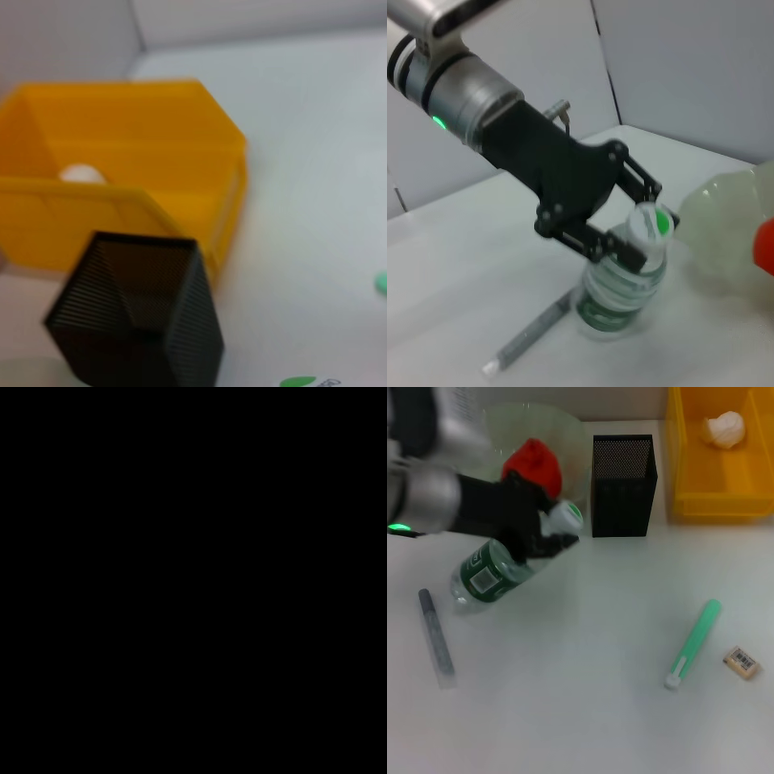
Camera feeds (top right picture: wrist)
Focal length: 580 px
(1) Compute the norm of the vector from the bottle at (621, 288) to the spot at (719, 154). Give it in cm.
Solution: 43.5cm
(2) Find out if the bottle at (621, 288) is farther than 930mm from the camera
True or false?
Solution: False
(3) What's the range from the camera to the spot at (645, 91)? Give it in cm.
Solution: 94.8cm
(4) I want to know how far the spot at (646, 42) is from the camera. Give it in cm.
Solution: 88.9cm
